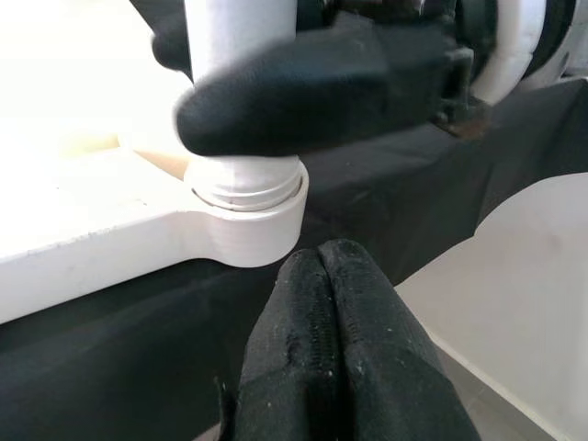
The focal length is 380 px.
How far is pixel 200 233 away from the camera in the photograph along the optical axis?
0.574 feet

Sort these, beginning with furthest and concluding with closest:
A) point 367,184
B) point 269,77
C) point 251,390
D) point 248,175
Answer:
point 367,184
point 248,175
point 269,77
point 251,390

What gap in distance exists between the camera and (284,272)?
0.083 metres

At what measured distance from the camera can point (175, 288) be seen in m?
0.183

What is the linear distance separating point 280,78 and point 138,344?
0.477 ft

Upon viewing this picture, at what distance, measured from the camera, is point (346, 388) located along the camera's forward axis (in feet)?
0.195

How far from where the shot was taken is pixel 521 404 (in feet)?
2.716

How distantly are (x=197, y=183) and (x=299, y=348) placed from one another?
12.0 cm

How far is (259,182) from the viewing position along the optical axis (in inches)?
6.13

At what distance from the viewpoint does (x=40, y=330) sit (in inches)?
6.44

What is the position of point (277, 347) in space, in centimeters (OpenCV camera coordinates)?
(-0.3, 2.1, 6.0)

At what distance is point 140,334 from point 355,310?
14.0 centimetres

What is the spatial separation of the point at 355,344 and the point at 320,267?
0.073 feet

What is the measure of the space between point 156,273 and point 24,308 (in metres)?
0.054

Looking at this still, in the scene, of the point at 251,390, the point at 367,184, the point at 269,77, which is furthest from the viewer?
the point at 367,184

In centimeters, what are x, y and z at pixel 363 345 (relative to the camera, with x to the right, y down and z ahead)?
(1.1, 2.1, 6.1)

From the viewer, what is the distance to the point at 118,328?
17.0 cm

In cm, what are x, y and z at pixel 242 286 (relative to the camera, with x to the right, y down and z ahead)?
(-2.8, 3.4, 19.3)

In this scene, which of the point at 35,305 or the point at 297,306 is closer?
the point at 297,306

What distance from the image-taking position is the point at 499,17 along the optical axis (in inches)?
3.74

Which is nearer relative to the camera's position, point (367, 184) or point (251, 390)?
point (251, 390)

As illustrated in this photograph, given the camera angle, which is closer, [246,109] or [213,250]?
[246,109]
